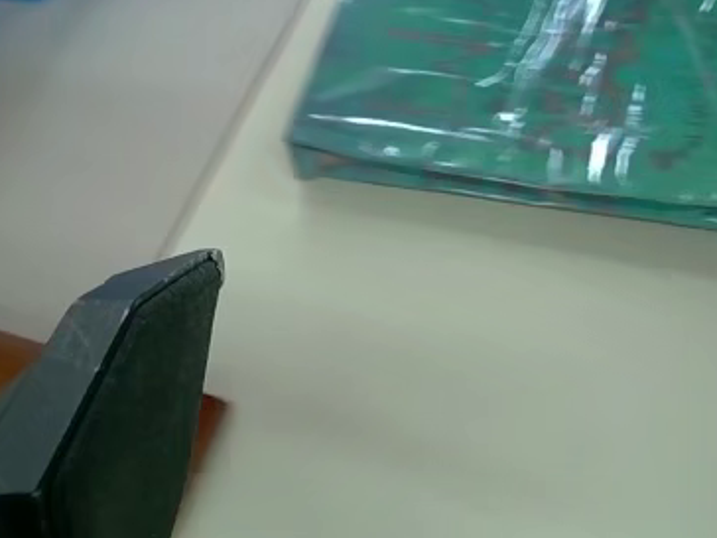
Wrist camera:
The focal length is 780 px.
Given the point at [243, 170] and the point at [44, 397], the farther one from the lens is the point at [243, 170].
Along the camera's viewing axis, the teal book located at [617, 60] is 31 cm out.
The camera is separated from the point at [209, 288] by 10 cm.
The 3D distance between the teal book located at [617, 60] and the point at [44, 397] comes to 29 cm.
